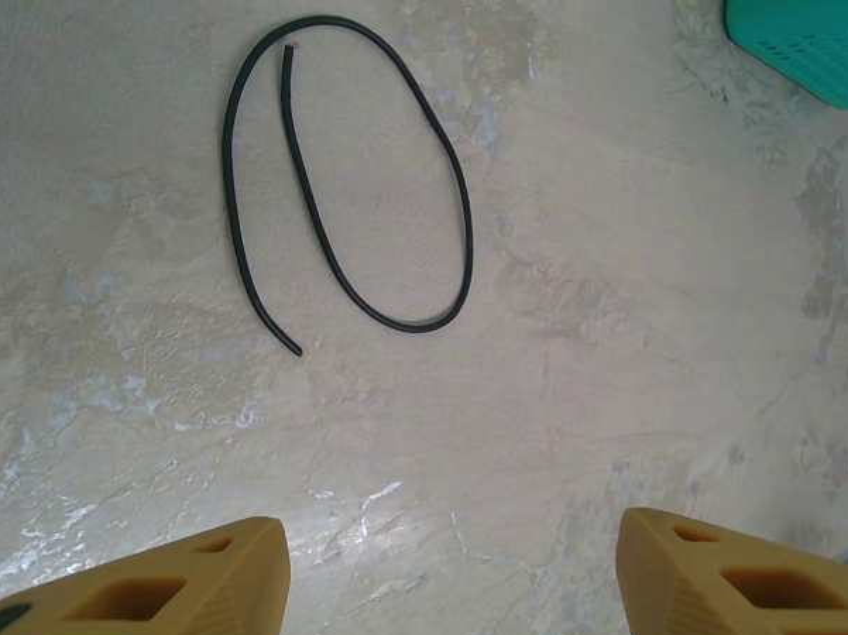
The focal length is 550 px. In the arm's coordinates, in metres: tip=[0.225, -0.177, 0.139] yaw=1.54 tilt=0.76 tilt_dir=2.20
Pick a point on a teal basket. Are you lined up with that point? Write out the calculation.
Teal basket: pixel (836, 48)
Going straight down, the gripper lands at: (233, 425)
Offset right in the image: about 0.345 m
Offset up in the image: about 0.210 m
Image right, in the arm's axes = (cos(yaw), sin(yaw)) = (cos(1.54), sin(1.54)) = (0.031, 1.000)
Image up, in the arm's axes = (-sin(yaw), cos(yaw)) = (-1.000, 0.031)
Move = offset right * image right + offset up * image up = 0.345 * (0.031, 1.000) + 0.210 * (-1.000, 0.031) = (-0.199, 0.352) m
Goal = tip + move = (0.225, -0.177) + (-0.199, 0.352) = (0.026, 0.175) m
Distance to move = sqrt((-0.199)^2 + 0.352^2) = 0.404 m
Lined up (within 0.02 m)? 0.404 >= 0.02, so no
